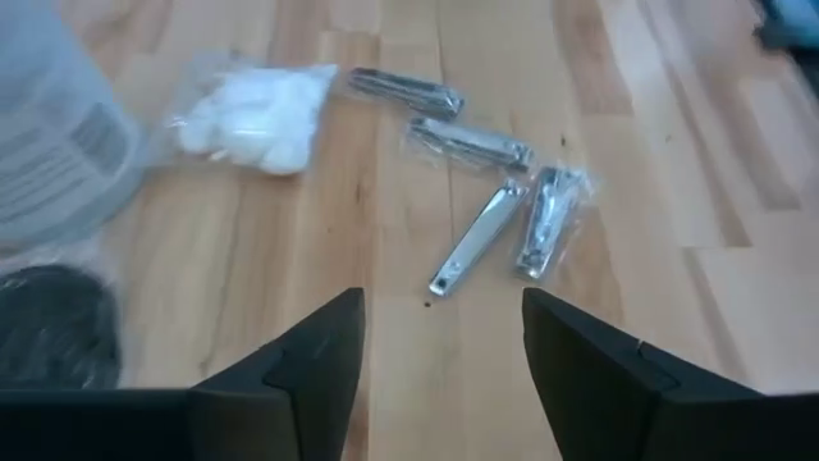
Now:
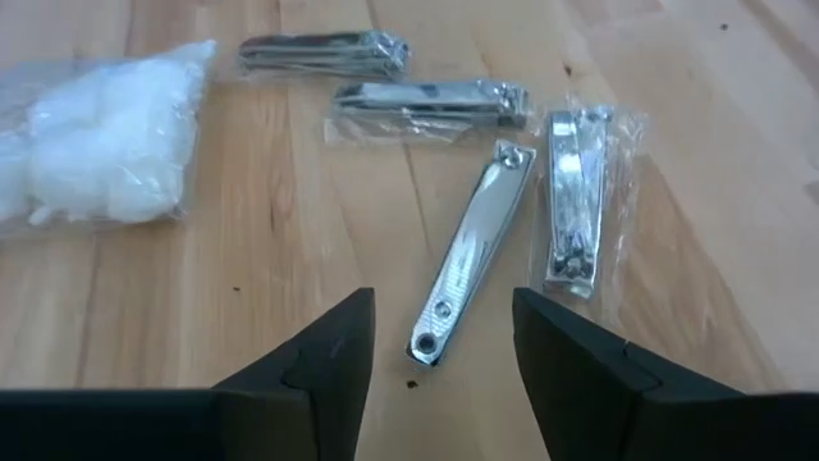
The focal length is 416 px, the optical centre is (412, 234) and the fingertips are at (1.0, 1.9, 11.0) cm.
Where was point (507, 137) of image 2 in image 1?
[513, 176]
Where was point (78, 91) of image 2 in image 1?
[254, 83]
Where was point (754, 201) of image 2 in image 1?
[650, 250]
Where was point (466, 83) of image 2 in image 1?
[496, 137]
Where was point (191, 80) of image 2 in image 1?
[321, 90]
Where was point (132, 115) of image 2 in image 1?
[287, 107]
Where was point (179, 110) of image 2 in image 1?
[314, 110]
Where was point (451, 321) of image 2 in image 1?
[458, 274]
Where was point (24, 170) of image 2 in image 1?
[216, 128]
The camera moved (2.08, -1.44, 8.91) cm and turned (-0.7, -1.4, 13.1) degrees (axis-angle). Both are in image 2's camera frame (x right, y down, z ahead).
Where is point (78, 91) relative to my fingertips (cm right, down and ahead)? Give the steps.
Same point in image 1: (254, 83)
Lens distortion: small
Corrected for the turn = (254, 83) rotated by (0.7, 1.4, -13.1) degrees = (234, 117)
Disparity in x = 234 - 78 = 156 px
Pixels from centre = 234 - 412 = -178 px
Depth = (focal length × move right - pixels from centre × move ahead) / disparity = (416 × 2.08 - (-178) × 8.91) / 156 = (865.28 - (-1585.98)) / 156 = 2451.26 / 156 = 15.7 cm
Right of the camera ≈ -12.8 cm
Down from the camera ≈ -5.5 cm
From the fingertips = (right, down, depth) - fingertips = (-12.8, -5.5, 15.7) - (1.0, 1.9, 11.0) = (-13.8, -7.4, 4.7) cm
Between the fingers? no
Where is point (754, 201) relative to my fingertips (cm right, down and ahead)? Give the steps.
Same point in image 1: (650, 250)
Lens distortion: small
Corrected for the turn = (650, 250) rotated by (0.7, 1.4, -13.1) degrees = (661, 189)
Disparity in x = 661 - 754 = -93 px
Pixels from centre = 661 - 412 = 249 px
Depth = (focal length × move right - pixels from centre × move ahead) / disparity = (416 × 2.08 - 249 × 8.91) / (-93) = (865.28 - 2218.59) / (-93) = -1353.31 / (-93) = 14.6 cm
Right of the camera ≈ 12.2 cm
Down from the camera ≈ -1.2 cm
From the fingertips = (right, down, depth) - fingertips = (12.2, -1.2, 14.6) - (1.0, 1.9, 11.0) = (11.2, -3.1, 3.6) cm
Between the fingers? no
